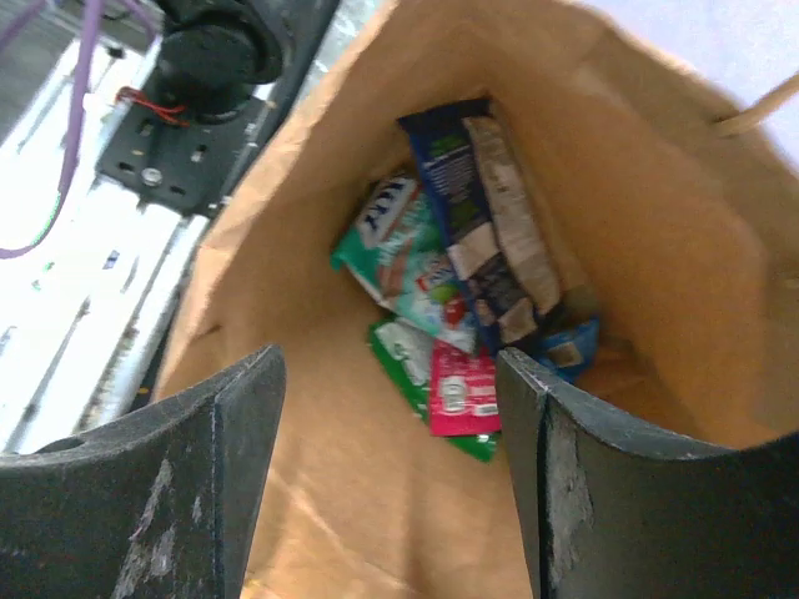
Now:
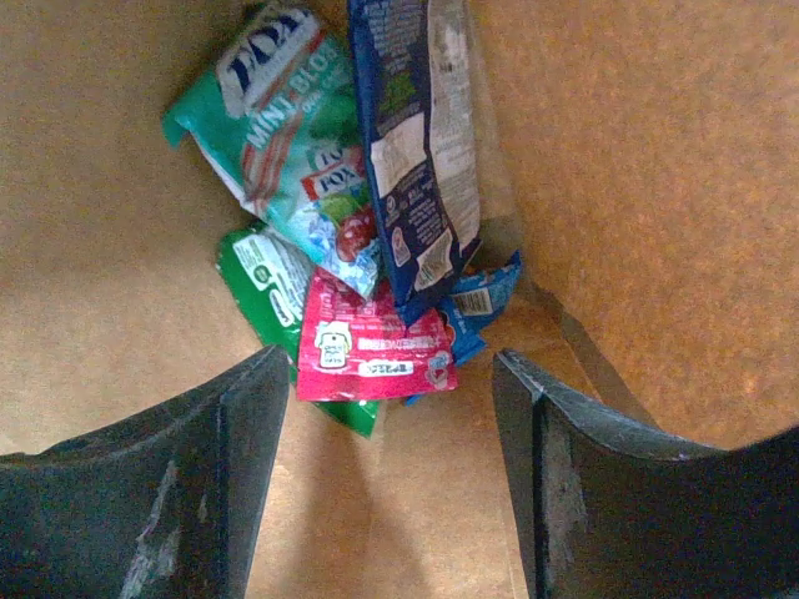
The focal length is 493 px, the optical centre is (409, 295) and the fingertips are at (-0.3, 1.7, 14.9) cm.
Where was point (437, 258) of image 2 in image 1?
[519, 320]
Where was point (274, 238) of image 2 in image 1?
[405, 325]
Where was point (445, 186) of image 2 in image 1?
[519, 268]
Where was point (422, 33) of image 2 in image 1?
[476, 174]
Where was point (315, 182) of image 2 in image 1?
[424, 280]
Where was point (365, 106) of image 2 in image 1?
[441, 226]
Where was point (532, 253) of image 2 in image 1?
[606, 311]
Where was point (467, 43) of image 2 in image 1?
[518, 169]
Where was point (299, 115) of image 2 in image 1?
[410, 240]
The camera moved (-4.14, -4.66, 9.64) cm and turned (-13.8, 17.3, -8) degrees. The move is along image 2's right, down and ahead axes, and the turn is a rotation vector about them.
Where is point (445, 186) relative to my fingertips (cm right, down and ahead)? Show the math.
Match in image 1: (519, 268)
Lens distortion: small
Corrected for the turn = (519, 268) rotated by (13.8, -17.3, 8) degrees = (381, 152)
Disparity in x = 381 − 445 = -64 px
Pixels from centre = 381 − 409 = -28 px
Depth = (focal length × move right − pixels from centre × move ahead) ÷ disparity = (493 × (-4.14) − (-28) × 9.64) ÷ (-64) = (-2041.02 − (-269.92)) ÷ (-64) = -1771.1 ÷ (-64) = 27.7 cm
Right of the camera = (x − centre x) × depth ÷ focal length = (445 − 409) × 27.7 ÷ 493 = 2.0 cm
Down from the camera = (y − centre y) × depth ÷ focal length = (186 − 295) × 27.7 ÷ 493 = -6.1 cm
From the fingertips = (right, down, depth) − fingertips = (2.0, -6.1, 27.7) − (-0.3, 1.7, 14.9) = (2.3, -7.8, 12.8) cm
Between the fingers? no
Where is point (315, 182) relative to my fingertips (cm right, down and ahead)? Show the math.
Match in image 1: (424, 280)
Lens distortion: small
Corrected for the turn = (424, 280) rotated by (13.8, -17.3, 8) degrees = (280, 146)
Disparity in y = 146 − 182 = -36 px
Pixels from centre = 146 − 295 = -149 px
Depth = (focal length × move down − pixels from centre × move ahead) ÷ disparity = (493 × (-4.66) − (-149) × 9.64) ÷ (-36) = (-2297.38 − (-1436.36)) ÷ (-36) = -861.02 ÷ (-36) = 23.9 cm
Right of the camera = (x − centre x) × depth ÷ focal length = (315 − 409) × 23.9 ÷ 493 = -4.6 cm
Down from the camera = (y − centre y) × depth ÷ focal length = (182 − 295) × 23.9 ÷ 493 = -5.5 cm
From the fingertips = (right, down, depth) − fingertips = (-4.6, -5.5, 23.9) − (-0.3, 1.7, 14.9) = (-4.3, -7.2, 9.0) cm
Between the fingers? no
